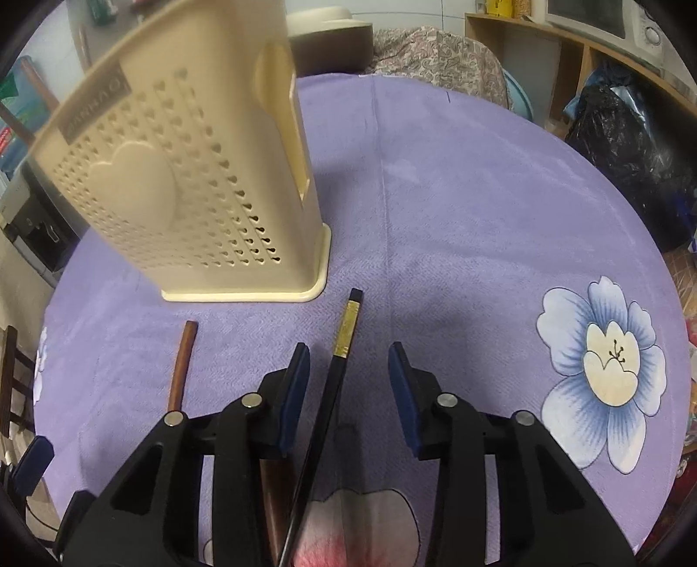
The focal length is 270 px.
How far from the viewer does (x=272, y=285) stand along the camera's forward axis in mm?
148

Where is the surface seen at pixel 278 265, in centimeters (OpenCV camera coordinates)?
(-3.5, -0.8, 13.2)

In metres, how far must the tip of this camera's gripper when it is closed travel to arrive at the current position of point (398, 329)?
0.029

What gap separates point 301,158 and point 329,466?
14.6cm

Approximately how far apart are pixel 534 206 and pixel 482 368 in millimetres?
145

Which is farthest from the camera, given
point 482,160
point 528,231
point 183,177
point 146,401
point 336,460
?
point 482,160

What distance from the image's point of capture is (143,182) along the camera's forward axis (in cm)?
7.9

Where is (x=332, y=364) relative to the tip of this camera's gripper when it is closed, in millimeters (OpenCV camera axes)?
(-9, 5, 0)

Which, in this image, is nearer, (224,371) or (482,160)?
(224,371)

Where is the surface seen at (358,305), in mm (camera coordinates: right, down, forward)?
(5, 13, 146)

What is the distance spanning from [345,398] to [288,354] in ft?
0.131

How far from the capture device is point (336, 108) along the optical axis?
0.305 meters

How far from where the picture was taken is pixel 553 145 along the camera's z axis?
0.226 m

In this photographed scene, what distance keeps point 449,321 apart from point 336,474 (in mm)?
97

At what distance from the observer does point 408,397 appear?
0.271 feet

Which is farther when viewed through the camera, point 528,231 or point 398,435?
point 528,231

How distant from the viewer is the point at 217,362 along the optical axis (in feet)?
0.461

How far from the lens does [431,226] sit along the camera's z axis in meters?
0.174

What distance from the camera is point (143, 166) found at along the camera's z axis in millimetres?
72

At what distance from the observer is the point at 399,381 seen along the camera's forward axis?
0.095 metres

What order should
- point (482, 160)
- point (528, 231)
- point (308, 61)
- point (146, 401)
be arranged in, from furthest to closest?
point (308, 61)
point (482, 160)
point (528, 231)
point (146, 401)

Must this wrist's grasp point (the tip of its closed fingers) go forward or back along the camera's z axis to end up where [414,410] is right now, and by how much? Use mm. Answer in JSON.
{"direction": "back", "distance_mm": 54}

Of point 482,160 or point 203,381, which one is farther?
point 482,160

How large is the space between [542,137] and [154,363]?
460mm

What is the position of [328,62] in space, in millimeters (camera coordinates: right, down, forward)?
(-46, -497, 454)

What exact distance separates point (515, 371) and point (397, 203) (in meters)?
0.139

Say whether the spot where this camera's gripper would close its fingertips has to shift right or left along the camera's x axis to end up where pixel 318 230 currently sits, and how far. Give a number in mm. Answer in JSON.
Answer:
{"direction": "left", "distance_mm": 19}
